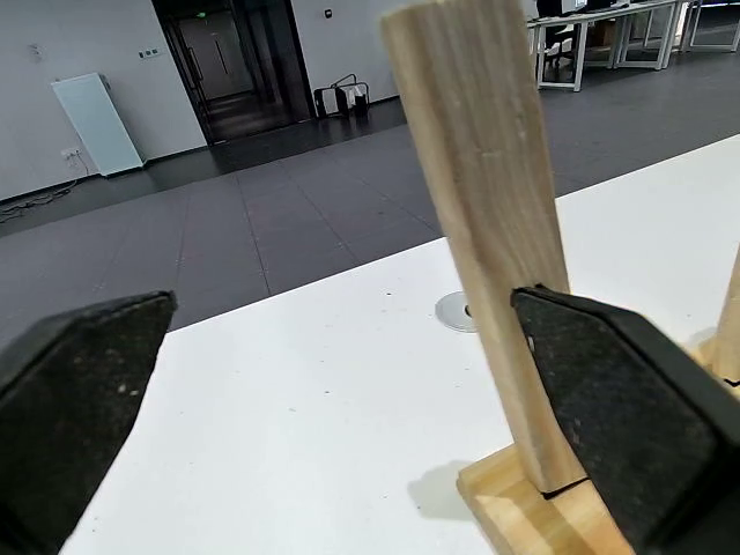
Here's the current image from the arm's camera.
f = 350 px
* **depth to the surface at 475,494:** 17.7 centimeters
* **the surface at 39,465 depth (from camera):** 5.5 centimeters
* **far object the surface at 519,56 vs the surface at 201,467:** The surface at 201,467
* **distance the surface at 39,465 to the surface at 201,467:** 24.4 centimeters
* **distance camera to the surface at 206,490:** 24.8 centimeters
* **depth at the surface at 216,442:** 28.1 centimeters
* **lens-to-surface at 84,346 distance:** 6.5 centimeters
* **the surface at 206,490 to the surface at 216,442 straight line:** 3.9 centimeters
